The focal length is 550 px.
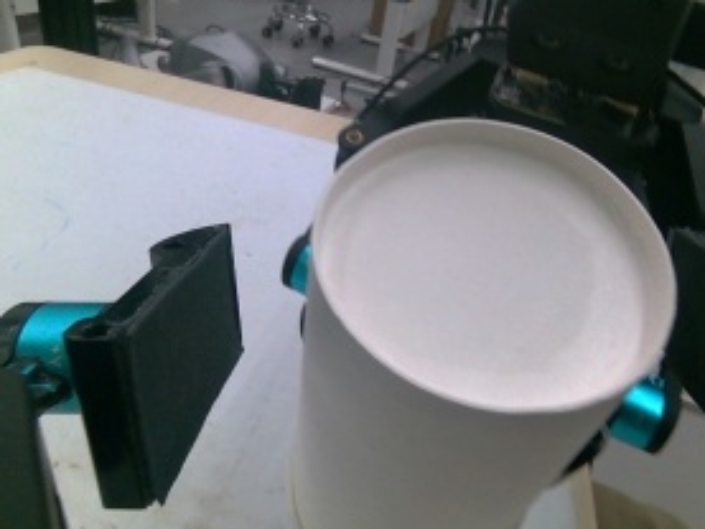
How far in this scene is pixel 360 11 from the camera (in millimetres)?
3962

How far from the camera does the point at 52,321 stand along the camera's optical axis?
0.081m

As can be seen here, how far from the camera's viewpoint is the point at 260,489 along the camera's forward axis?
0.736 feet

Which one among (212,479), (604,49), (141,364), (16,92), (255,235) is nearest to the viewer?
(141,364)

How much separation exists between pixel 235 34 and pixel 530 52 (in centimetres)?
204.8

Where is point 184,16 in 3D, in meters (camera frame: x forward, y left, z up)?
(3.138, 0.935, 1.394)

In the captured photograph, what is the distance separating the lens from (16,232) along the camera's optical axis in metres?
0.333

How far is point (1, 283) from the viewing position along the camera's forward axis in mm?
299

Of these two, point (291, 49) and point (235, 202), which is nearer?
point (235, 202)

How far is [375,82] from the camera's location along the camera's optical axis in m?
2.526

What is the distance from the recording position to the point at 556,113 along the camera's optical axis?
0.154 metres

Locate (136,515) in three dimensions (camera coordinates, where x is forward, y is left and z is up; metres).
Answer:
(0.210, 0.079, -0.092)

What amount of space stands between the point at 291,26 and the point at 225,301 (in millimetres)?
3370

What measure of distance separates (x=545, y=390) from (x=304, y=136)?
464 mm

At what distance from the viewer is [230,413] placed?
252mm

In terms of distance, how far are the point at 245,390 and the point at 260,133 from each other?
292 mm

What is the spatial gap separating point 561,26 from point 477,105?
0.144ft

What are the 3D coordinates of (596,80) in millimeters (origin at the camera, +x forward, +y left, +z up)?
(144, -67, 50)

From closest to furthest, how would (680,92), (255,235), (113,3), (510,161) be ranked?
(510,161), (680,92), (255,235), (113,3)

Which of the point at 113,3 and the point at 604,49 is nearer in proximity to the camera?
the point at 604,49

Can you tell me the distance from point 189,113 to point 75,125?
0.311 feet

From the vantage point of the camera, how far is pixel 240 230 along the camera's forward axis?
1.206ft

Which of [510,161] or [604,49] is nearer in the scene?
[510,161]
